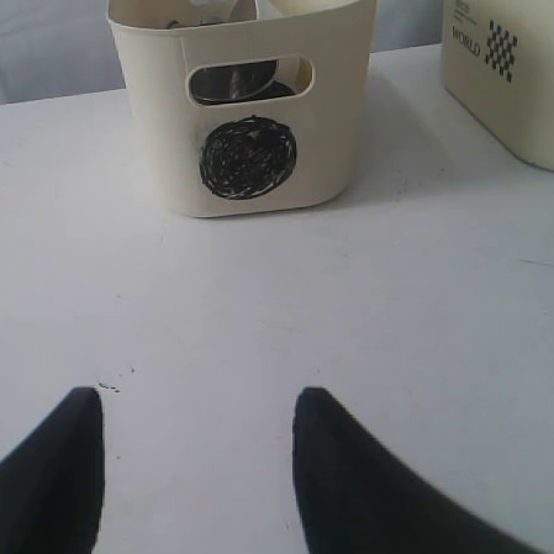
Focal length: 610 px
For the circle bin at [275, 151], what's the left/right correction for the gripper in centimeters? Roughly 5.5 centimetres right.
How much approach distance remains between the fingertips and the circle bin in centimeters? 30.8 centimetres in the pointing direction.
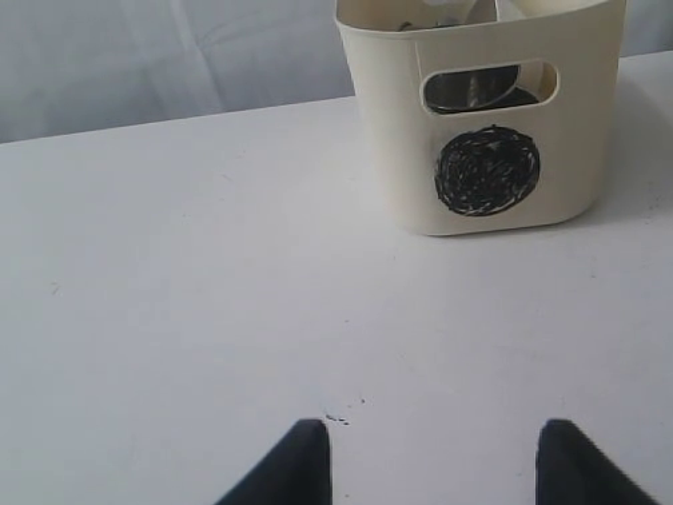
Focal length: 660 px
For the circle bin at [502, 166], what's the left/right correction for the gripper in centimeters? Roughly 4.6 centimetres right.
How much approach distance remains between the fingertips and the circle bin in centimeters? 30.7 centimetres in the pointing direction.
